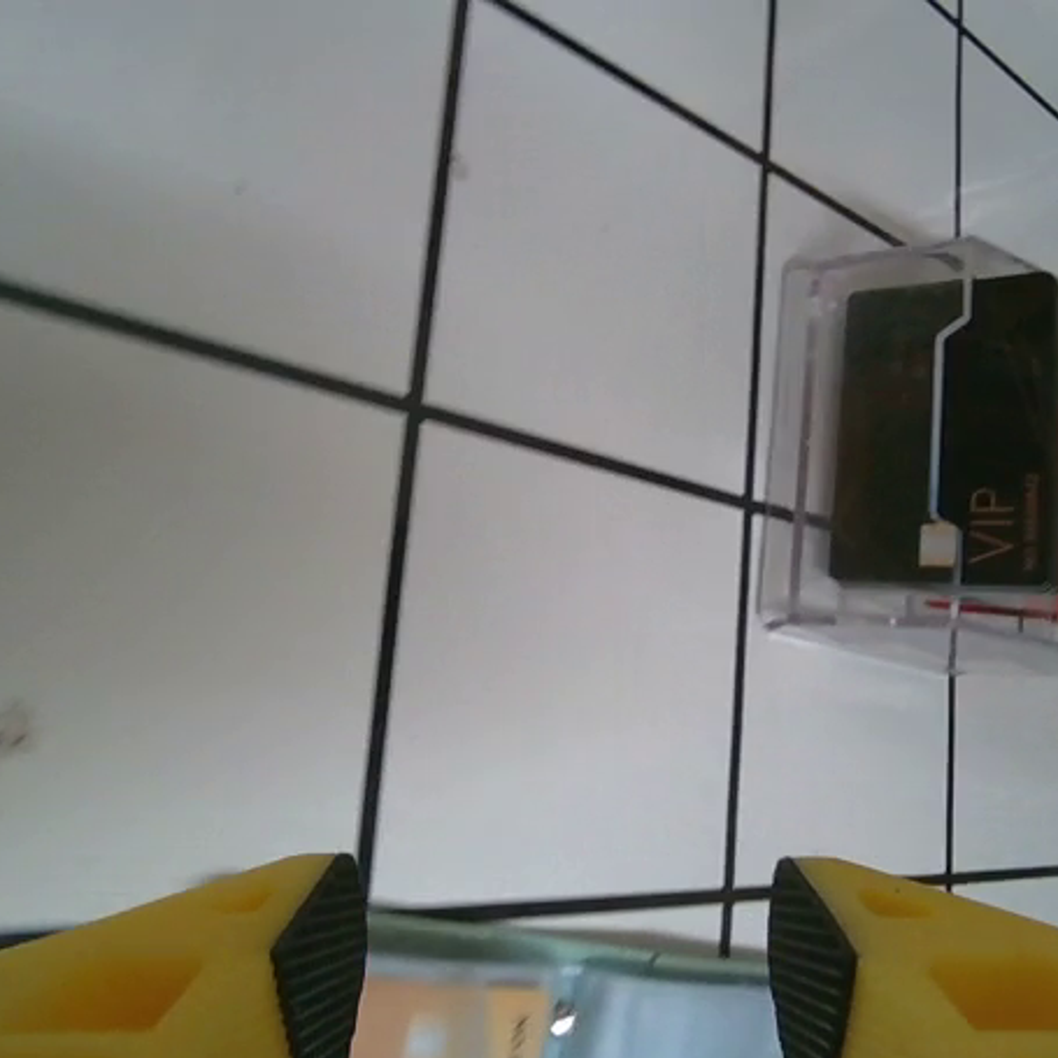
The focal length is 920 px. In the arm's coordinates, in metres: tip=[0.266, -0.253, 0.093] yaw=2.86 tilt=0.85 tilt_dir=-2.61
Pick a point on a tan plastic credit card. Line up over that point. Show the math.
Tan plastic credit card: at (452, 1047)
Going straight down, the gripper lands at: (258, 801)
Offset right in the picture ~ 0.034 m
Offset up in the picture ~ -0.047 m
Picture right, in the arm's axes = (cos(yaw), sin(yaw)) = (cos(2.86), sin(2.86)) = (-0.961, 0.278)
Picture up, in the arm's axes = (-sin(yaw), cos(yaw)) = (-0.278, -0.961)
Move = offset right * picture right + offset up * picture up = 0.034 * (-0.961, 0.278) + (-0.047) * (-0.278, -0.961) = (-0.020, 0.055) m
Goal = tip + move = (0.266, -0.253) + (-0.020, 0.055) = (0.246, -0.198) m
Length of the move = sqrt((-0.020)**2 + 0.055**2) = 0.059 m
Lined up already (within 0.02 m)? 0.059 >= 0.02, so no
